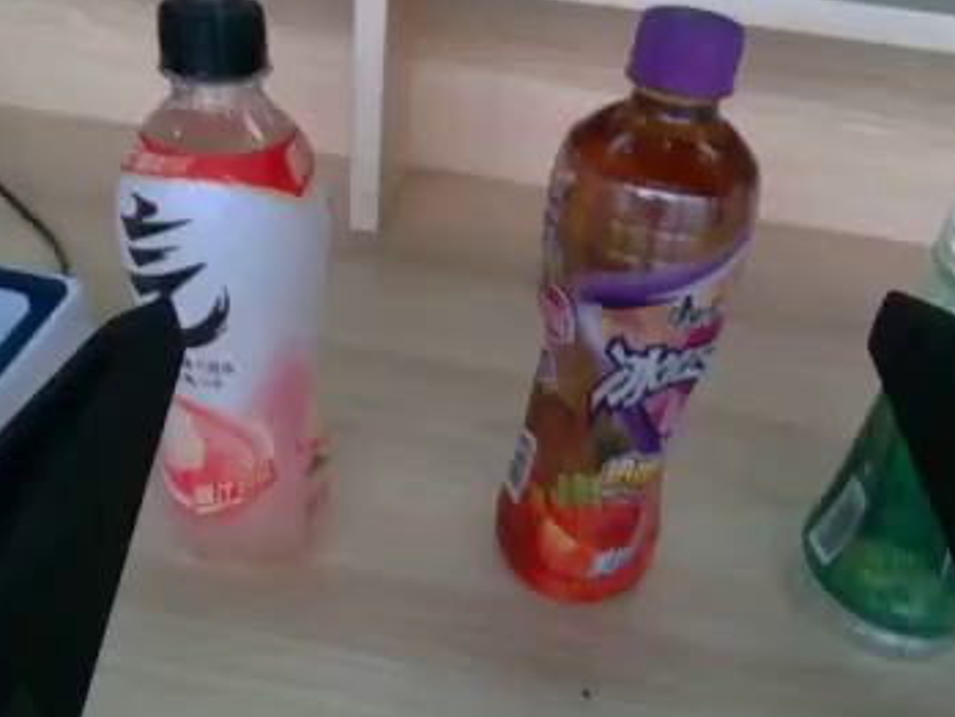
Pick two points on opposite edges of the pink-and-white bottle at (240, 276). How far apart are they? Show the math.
Physical span: about 5.8 cm
Endpoints: (129, 276), (324, 276)
Span in pixels = 324 - 129 = 195 px
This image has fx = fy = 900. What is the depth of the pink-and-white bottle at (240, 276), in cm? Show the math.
Distance = focal length * physical span / span in pixels = 900 * 5.8 / 195 = 26.8 cm
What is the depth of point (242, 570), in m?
0.362
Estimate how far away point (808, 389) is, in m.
0.481
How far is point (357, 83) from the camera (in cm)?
53.3
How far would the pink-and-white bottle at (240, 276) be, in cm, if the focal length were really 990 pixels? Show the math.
Distance = focal length * physical span / span in pixels = 990 * 5.8 / 195 = 29.4 cm
